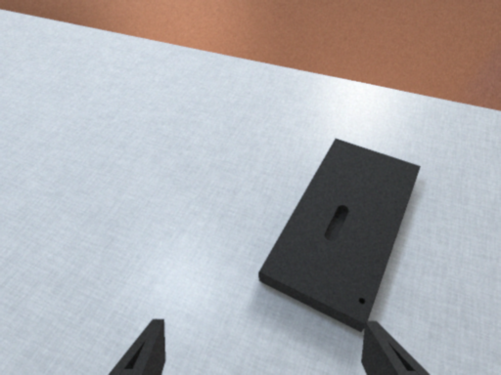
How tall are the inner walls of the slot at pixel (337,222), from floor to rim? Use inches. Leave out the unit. 0.3
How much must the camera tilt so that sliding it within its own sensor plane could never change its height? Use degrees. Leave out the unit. 38
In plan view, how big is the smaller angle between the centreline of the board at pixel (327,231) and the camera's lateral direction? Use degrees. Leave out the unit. 61
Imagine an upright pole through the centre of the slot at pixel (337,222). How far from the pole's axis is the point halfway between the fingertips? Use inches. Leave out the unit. 5.2
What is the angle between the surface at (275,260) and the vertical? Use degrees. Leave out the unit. 90
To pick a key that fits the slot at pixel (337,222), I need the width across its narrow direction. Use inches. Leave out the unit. 0.4
